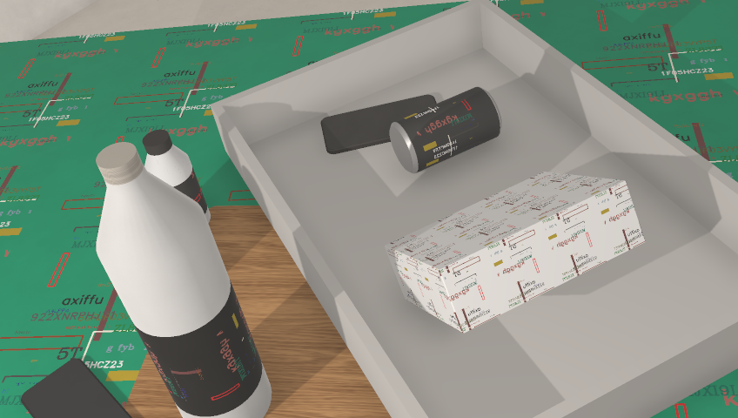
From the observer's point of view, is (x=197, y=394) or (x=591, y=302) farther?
(x=591, y=302)

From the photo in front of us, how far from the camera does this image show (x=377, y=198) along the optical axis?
101.3 cm

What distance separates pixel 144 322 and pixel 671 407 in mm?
459

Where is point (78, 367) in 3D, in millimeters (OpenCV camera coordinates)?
(-298, 163, 886)

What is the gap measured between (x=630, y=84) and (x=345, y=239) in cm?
43.0

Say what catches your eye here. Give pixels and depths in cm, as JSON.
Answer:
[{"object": "box", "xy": [514, 246], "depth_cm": 75.5}, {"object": "phone", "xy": [368, 124], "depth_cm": 110.8}]

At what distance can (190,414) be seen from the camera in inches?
30.79

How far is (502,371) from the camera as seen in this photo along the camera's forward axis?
81.0 cm

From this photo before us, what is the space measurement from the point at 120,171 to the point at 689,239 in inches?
23.00

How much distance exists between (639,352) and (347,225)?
352 millimetres

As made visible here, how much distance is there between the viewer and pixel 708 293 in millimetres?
840

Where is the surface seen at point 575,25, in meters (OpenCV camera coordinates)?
(0.293, -0.260, 1.222)

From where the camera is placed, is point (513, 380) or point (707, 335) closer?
point (707, 335)

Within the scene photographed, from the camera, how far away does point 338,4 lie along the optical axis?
2.98 metres

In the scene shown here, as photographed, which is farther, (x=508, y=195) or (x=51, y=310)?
(x=51, y=310)

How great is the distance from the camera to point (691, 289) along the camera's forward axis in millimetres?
847

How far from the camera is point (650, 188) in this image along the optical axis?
3.141 feet

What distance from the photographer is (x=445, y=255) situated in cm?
76.9
